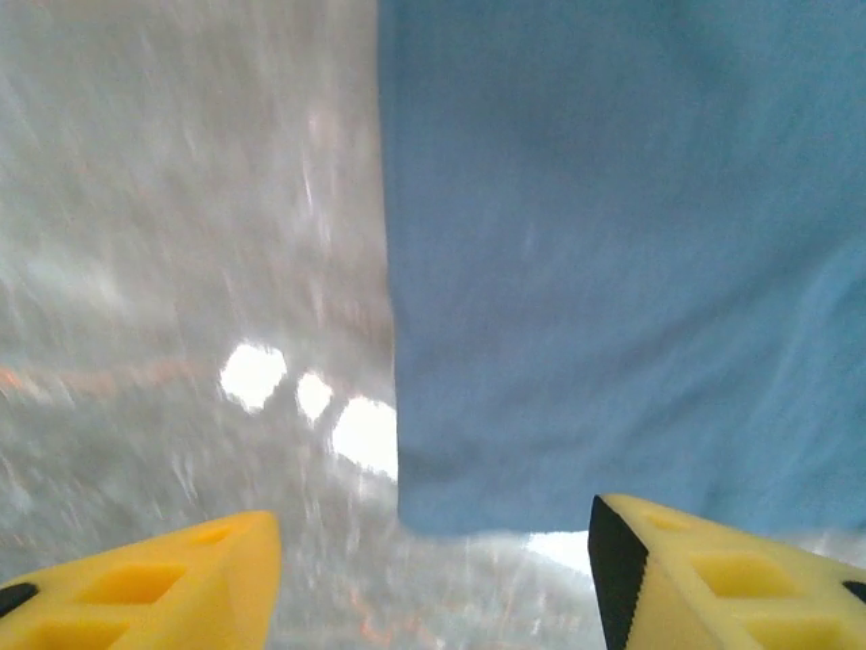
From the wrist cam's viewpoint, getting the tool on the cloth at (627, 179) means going up.
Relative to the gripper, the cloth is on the right.
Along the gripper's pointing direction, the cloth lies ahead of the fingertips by 10.1 centimetres.
